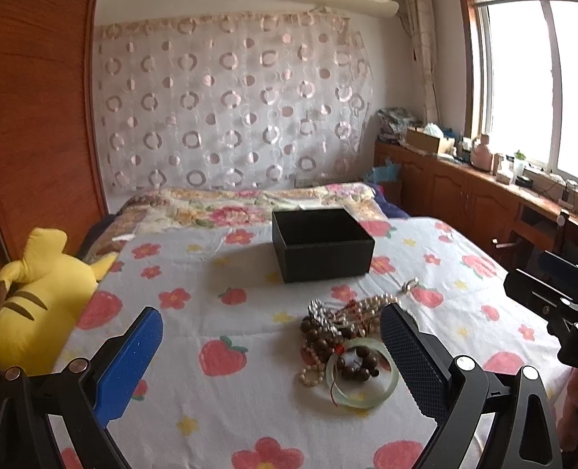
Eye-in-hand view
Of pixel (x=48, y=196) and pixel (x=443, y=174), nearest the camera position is pixel (x=48, y=196).
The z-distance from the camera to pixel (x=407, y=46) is 6.4 feet.
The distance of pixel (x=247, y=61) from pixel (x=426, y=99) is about 4.9 feet.
